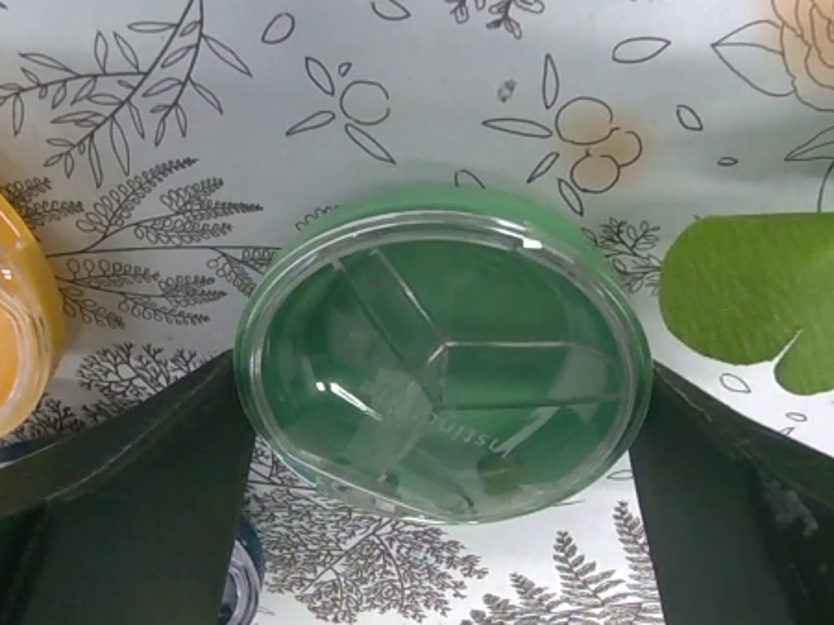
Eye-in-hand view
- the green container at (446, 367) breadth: 7.3 cm.
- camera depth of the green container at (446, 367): 13.5 cm.
